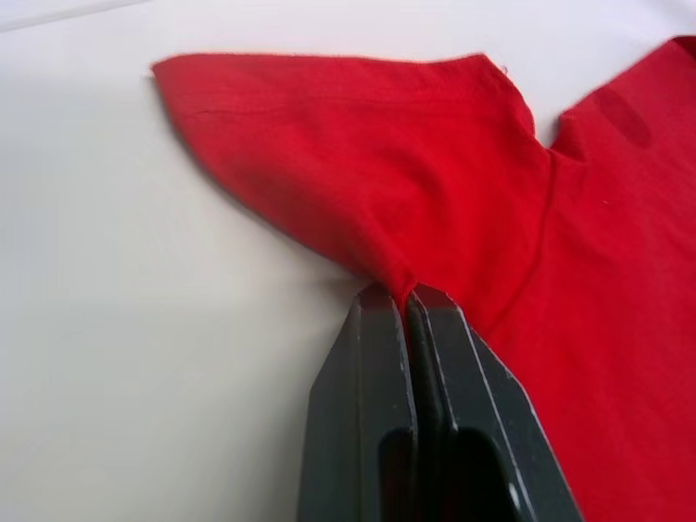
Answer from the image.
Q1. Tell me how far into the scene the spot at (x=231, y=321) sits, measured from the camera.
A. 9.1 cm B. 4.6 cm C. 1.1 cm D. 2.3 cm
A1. A

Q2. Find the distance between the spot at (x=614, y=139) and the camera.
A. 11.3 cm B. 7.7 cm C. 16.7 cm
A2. C

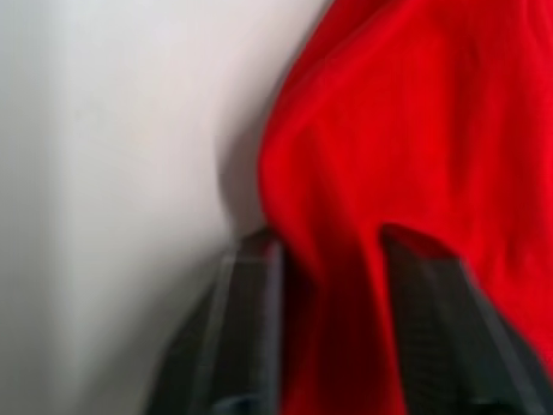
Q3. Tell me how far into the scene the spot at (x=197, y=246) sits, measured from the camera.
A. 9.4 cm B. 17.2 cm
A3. A

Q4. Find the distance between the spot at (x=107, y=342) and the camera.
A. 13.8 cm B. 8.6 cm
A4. B

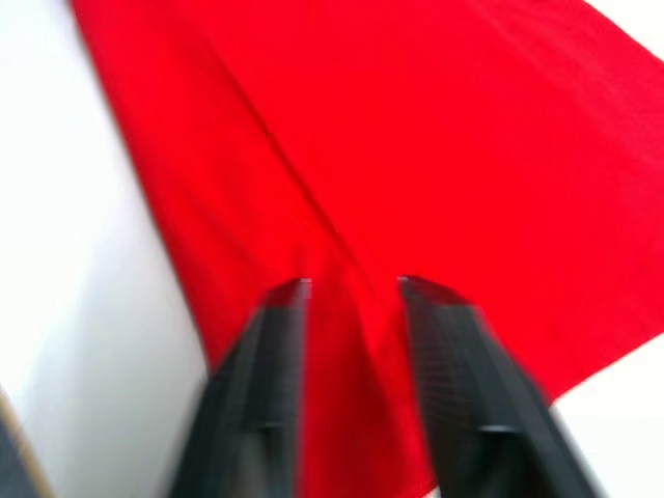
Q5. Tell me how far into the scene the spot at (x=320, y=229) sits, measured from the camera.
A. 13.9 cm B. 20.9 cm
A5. A

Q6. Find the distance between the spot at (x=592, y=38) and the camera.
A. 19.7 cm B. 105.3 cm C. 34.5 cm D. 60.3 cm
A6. A

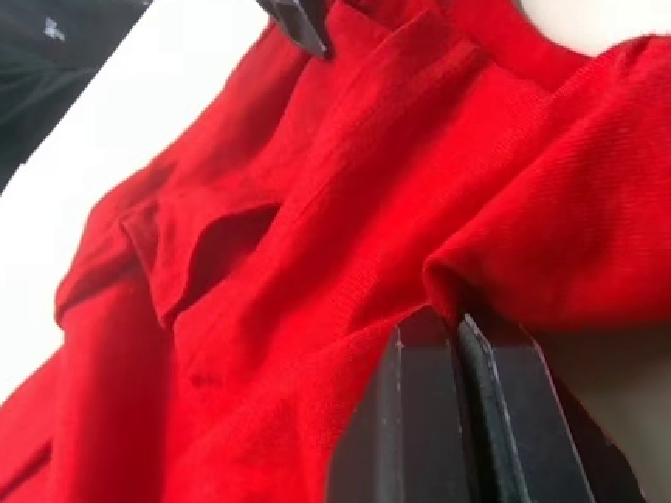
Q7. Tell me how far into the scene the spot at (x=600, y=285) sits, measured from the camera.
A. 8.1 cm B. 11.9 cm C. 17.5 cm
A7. A

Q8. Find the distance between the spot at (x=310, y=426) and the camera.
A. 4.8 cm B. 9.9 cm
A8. B

